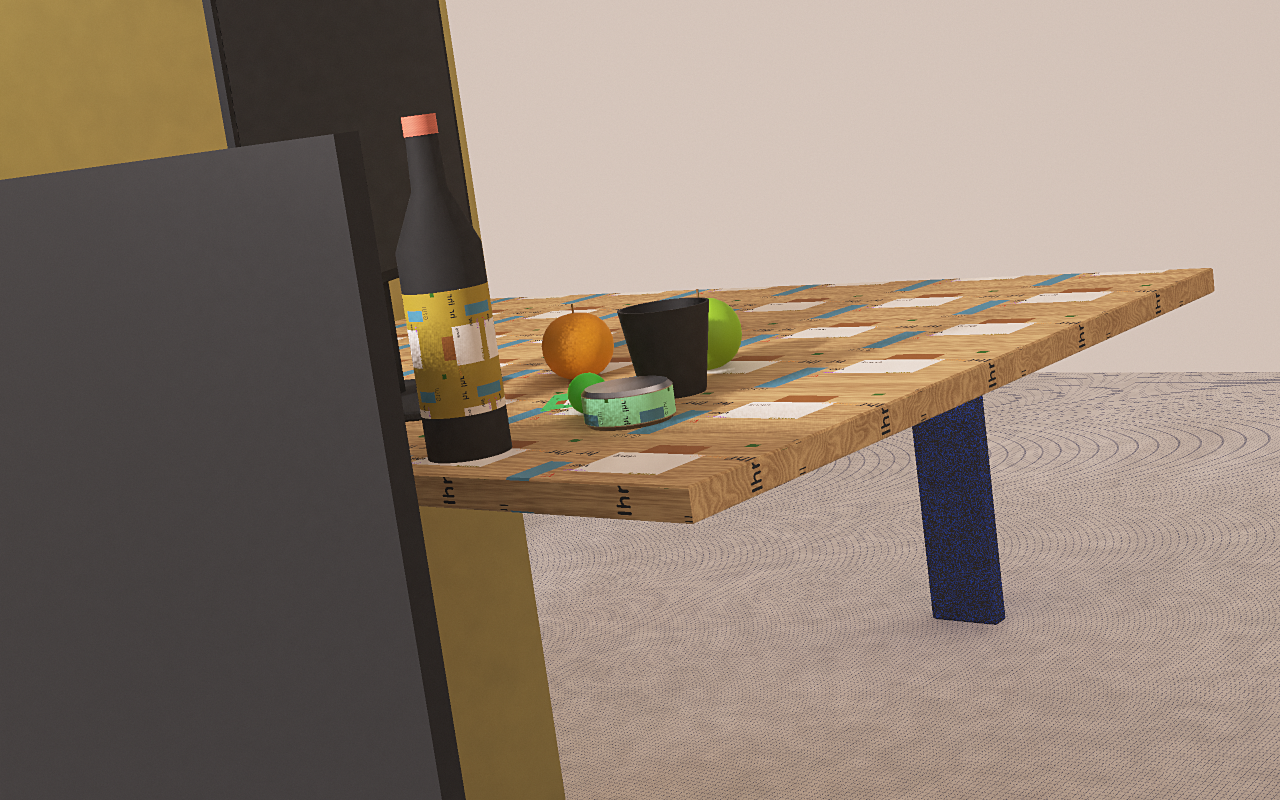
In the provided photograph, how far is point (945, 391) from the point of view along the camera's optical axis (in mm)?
1615

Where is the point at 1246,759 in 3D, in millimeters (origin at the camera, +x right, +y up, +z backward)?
(986, -584, -2856)

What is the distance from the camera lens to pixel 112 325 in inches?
48.47

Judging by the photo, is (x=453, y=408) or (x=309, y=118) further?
(x=309, y=118)

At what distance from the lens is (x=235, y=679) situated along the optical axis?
1230 mm

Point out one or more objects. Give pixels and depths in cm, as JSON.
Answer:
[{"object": "bottle", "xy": [448, 312], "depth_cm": 151.3}]

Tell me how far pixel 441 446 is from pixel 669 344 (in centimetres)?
26.8

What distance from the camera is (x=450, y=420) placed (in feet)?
5.02

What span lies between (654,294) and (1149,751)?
3.821 ft

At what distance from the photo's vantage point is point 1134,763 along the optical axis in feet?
9.52

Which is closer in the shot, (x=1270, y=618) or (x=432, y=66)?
(x=432, y=66)

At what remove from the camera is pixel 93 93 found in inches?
91.09

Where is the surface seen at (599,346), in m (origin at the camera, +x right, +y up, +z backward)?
(-0.043, 0.057, -1.873)

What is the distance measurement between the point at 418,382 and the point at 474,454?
8.1 cm

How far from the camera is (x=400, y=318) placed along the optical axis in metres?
2.73

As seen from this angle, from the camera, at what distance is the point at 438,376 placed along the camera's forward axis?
152.4 cm

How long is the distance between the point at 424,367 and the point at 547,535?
3479 mm

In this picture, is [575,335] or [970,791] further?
[970,791]
